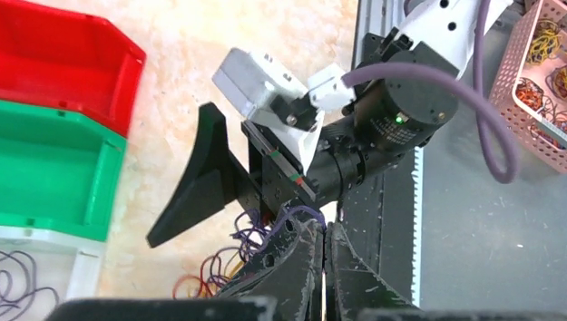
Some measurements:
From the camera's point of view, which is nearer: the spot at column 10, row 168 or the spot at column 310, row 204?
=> the spot at column 310, row 204
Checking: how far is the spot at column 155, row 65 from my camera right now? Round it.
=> 55cm
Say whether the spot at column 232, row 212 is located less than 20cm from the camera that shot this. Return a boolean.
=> false
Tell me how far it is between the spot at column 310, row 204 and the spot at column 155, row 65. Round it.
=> 40cm
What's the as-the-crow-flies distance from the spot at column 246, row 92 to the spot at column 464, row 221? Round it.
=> 50cm
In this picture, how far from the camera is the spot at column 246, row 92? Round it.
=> 22cm
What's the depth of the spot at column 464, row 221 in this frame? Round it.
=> 59cm
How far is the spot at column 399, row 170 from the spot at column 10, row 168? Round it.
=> 49cm
